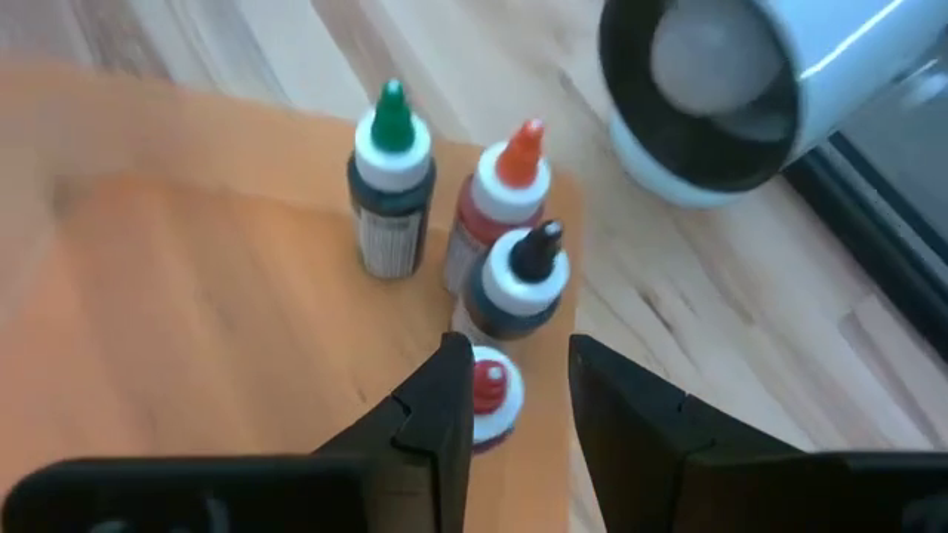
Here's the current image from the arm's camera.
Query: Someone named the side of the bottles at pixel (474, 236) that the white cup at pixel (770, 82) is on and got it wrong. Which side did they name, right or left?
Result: left
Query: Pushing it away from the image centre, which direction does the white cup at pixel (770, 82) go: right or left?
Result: right
